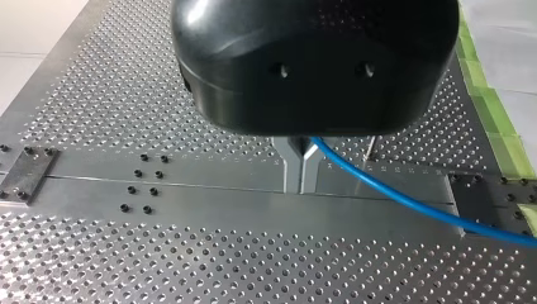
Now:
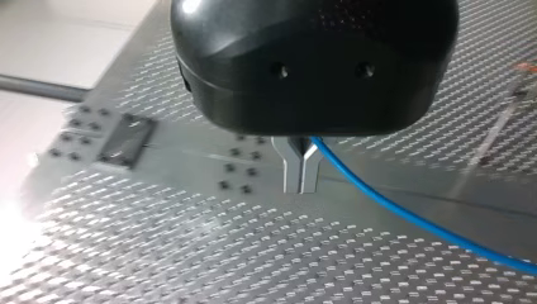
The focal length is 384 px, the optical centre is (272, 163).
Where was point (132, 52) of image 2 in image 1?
[36, 84]
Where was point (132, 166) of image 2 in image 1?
[31, 199]
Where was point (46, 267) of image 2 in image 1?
out of view
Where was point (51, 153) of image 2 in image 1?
out of view
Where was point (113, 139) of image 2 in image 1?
[12, 174]
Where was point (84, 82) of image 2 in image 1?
hidden
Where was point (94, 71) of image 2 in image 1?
hidden
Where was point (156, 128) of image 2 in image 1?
[59, 158]
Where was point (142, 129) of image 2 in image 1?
[44, 161]
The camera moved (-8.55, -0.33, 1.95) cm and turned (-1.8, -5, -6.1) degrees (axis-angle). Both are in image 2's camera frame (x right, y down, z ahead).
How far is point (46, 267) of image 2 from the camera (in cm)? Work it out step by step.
In image 1: out of view, so can't triangulate
Depth by eye ≈ 43.2 cm
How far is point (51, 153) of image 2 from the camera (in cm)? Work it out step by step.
In image 1: out of view, so can't triangulate
Depth by eye ≈ 53.3 cm
